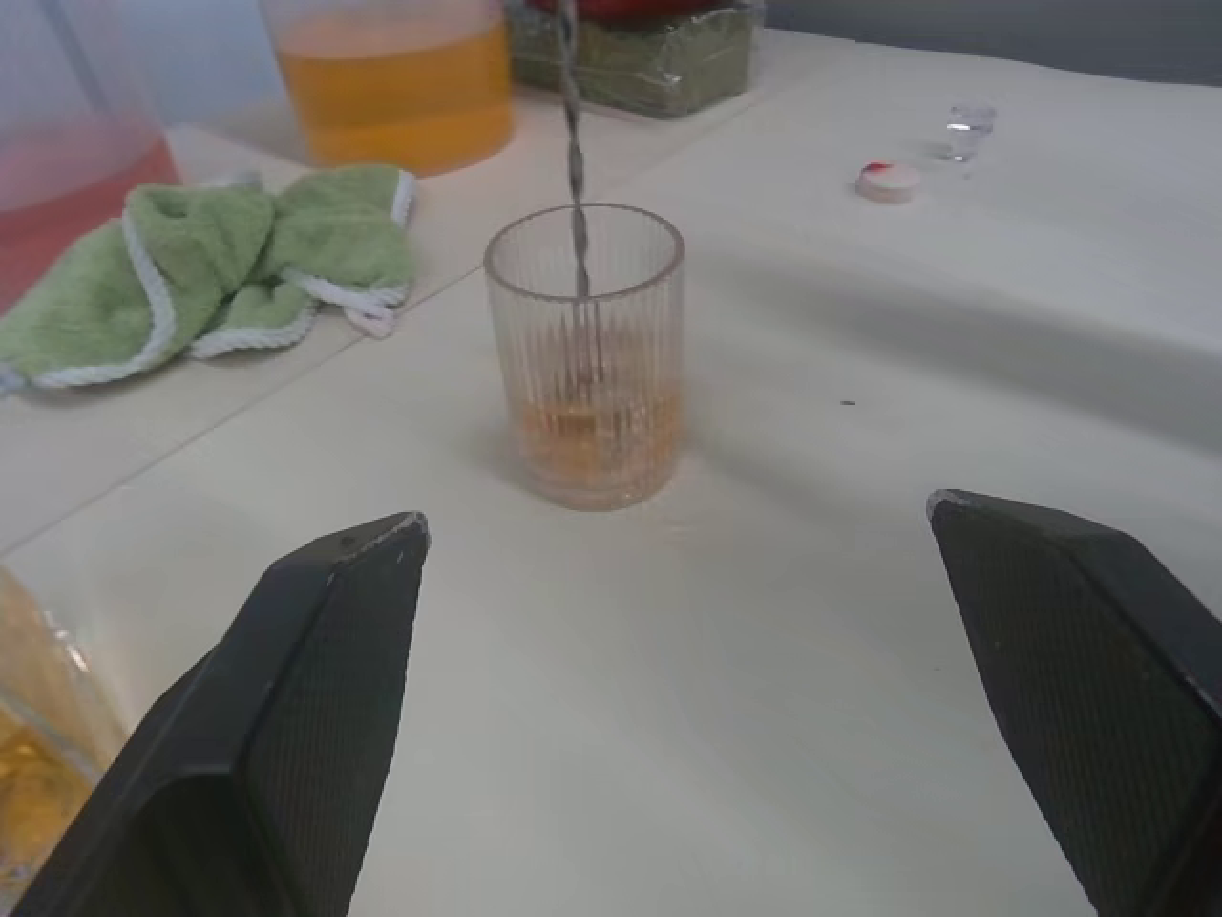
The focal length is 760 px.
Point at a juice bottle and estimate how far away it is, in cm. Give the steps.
Pixel: (440, 109)
Endpoints: (289, 87), (508, 87)
Apparent size = 508 - 289 = 219 px
True size: about 14.6 cm
Depth = focal length * true size / apparent size = 760 * 14.6 / 219 = 50.7 cm
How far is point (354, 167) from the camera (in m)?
0.474
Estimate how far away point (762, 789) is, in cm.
20.9
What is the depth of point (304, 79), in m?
0.482
